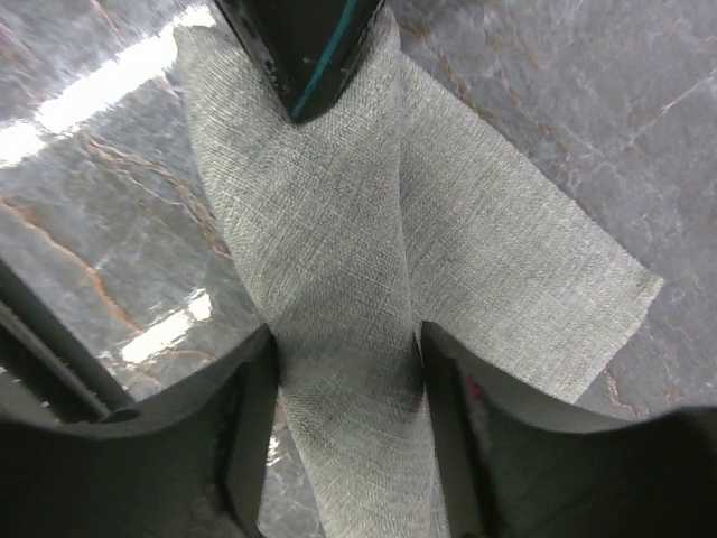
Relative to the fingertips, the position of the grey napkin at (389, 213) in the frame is higher.
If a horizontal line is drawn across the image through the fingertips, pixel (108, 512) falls below it.
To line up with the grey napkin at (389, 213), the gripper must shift right.
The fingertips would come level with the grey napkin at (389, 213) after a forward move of 1.7 centimetres.
